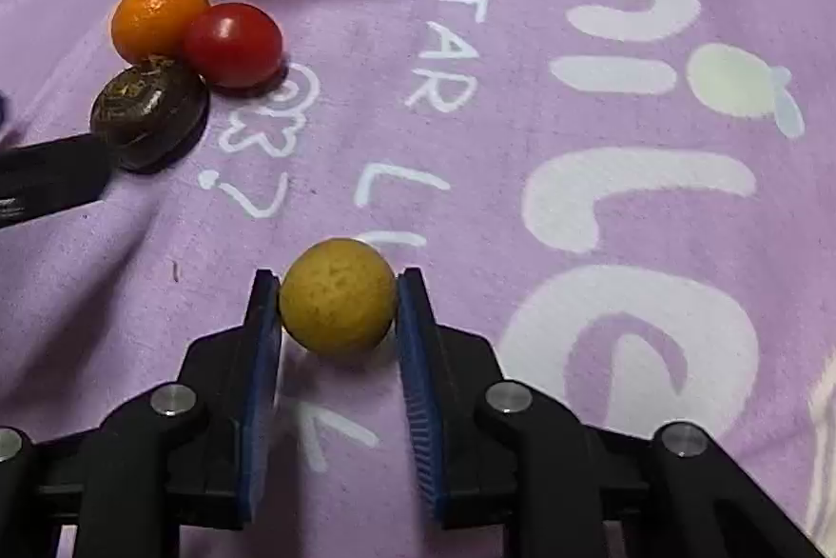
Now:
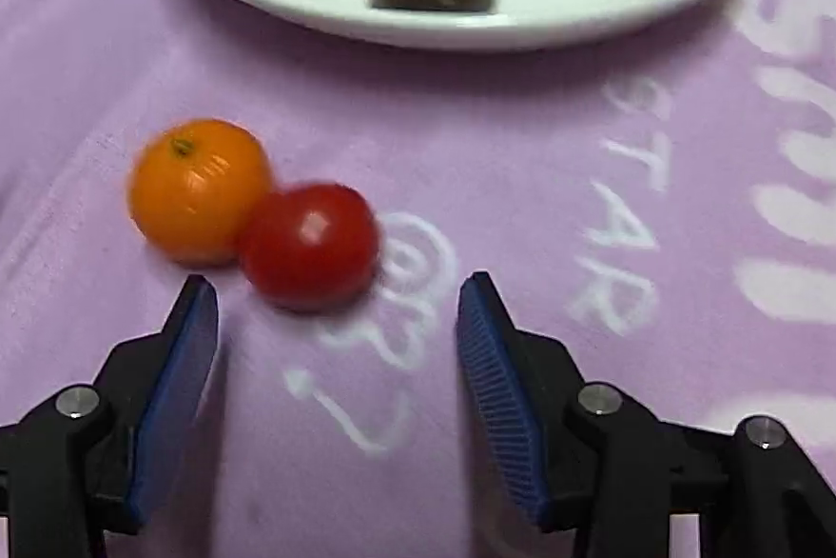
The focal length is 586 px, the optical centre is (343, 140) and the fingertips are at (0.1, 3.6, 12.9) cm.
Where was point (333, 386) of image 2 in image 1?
[233, 177]
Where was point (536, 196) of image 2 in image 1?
[383, 36]
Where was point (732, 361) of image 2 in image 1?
[553, 127]
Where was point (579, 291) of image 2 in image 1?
[415, 90]
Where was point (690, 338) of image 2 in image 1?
[511, 113]
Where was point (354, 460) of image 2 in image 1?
[248, 222]
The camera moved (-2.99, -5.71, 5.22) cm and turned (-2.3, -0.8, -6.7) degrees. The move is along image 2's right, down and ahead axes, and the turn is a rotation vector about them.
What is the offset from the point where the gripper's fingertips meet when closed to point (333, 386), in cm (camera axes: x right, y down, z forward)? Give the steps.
Match in image 1: (233, 177)
Lens distortion: small
Without the rotation = (233, 177) rotated by (2.3, 0.8, 6.7) degrees = (239, 141)
Disparity in y = 141 − 386 = -245 px
Pixels from centre = 141 − 140 = 1 px
Depth = (focal length × move down − pixels from centre × move ahead) / disparity = (586 × (-5.71) − 1 × 5.22) / (-245) = (-3346.06 − 5.22) / (-245) = -3351.28 / (-245) = 13.7 cm
Right of the camera ≈ -0.2 cm
Down from the camera ≈ 6.1 cm
Offset = (right, down, depth) − fingertips = (-0.2, 6.1, 13.7) − (0.1, 3.6, 12.9) = (-0.3, 2.5, 0.8) cm
Is that point where the fingertips would close? no
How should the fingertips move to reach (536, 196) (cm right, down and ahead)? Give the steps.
Match in image 1: (383, 36)
Lens distortion: small
Without the rotation = (383, 36) rotated by (2.3, 0.8, 6.7) degrees = (405, 17)
Disparity in y = 17 − 196 = -179 px
Pixels from centre = 17 − 140 = -123 px
Depth = (focal length × move down − pixels from centre × move ahead) / disparity = (586 × (-5.71) − (-123) × 5.22) / (-179) = (-3346.06 − (-642.06)) / (-179) = -2704 / (-179) = 15.1 cm
Right of the camera ≈ 5.2 cm
Down from the camera ≈ 1.5 cm
Offset = (right, down, depth) − fingertips = (5.2, 1.5, 15.1) − (0.1, 3.6, 12.9) = (5.1, -2.1, 2.2) cm
Is that point where the fingertips would close? no
